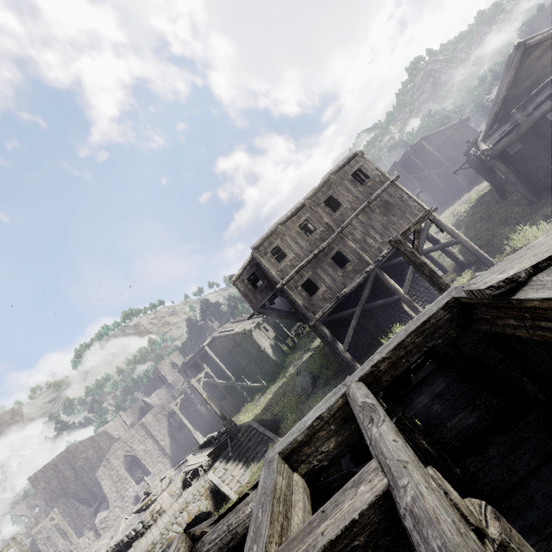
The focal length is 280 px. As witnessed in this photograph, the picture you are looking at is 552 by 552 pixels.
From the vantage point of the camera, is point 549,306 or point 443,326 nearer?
point 549,306

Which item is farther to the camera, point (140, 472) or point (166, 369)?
point (166, 369)

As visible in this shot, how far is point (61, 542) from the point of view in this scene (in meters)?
32.2

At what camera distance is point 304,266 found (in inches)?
640

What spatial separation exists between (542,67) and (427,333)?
72.4 ft

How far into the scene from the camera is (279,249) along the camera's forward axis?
21.0 metres

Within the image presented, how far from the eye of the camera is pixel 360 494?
2.64m

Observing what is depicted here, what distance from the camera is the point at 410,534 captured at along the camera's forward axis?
80.4 inches

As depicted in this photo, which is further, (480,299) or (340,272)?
(340,272)

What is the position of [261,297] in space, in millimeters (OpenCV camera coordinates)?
(-960, 1425, 18609)

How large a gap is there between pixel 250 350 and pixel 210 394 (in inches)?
326

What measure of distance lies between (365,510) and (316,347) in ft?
88.9

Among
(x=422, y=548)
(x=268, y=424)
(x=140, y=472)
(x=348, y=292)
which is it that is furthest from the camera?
(x=140, y=472)

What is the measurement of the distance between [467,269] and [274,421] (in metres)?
16.1

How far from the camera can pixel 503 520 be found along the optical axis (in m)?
2.45

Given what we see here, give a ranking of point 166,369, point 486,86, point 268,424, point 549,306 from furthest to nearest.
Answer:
point 166,369 > point 486,86 > point 268,424 > point 549,306

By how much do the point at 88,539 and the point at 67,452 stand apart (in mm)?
22888

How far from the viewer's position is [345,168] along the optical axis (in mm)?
16844

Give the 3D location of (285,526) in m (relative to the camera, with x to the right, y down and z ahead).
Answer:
(0.13, 3.31, 3.64)

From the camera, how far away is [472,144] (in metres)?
26.8

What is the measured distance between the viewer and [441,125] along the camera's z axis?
5494 cm

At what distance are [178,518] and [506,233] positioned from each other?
24.2 meters

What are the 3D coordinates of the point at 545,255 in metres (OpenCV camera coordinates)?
(3.44, -0.26, 3.52)
